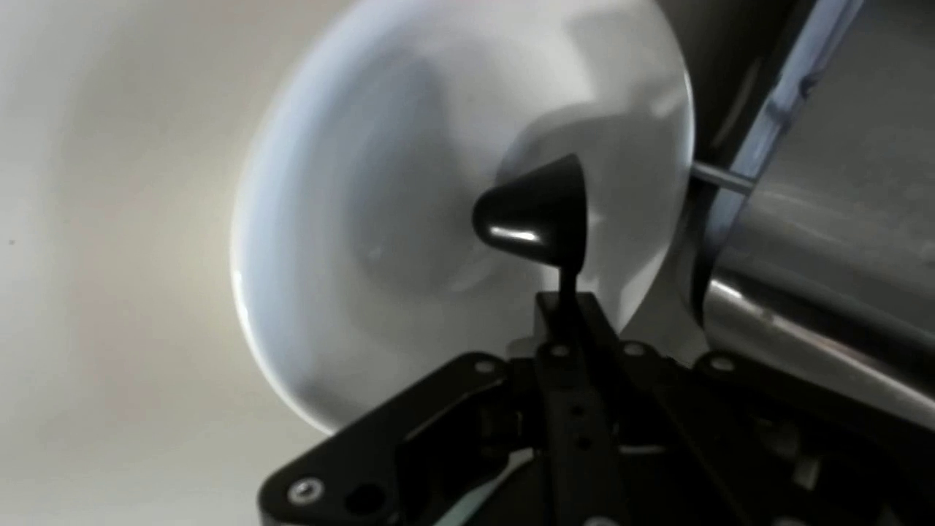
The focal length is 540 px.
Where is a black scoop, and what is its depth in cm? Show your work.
Position in the image: (537, 220)
Edge pixels: (518, 177), (571, 296)
Size in the image = sqrt((571 - 518)^2 + (296 - 177)^2) = 130 px
Physical size: about 3.9 cm
Depth = focal length * physical size / size in the image = 540 * 3.9 / 130 = 16.2 cm
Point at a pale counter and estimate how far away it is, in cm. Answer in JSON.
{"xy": [131, 291], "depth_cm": 12.9}
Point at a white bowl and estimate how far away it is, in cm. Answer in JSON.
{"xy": [394, 351], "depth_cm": 16.5}
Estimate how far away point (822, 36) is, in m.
0.16
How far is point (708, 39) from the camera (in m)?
0.20
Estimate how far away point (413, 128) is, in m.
0.15
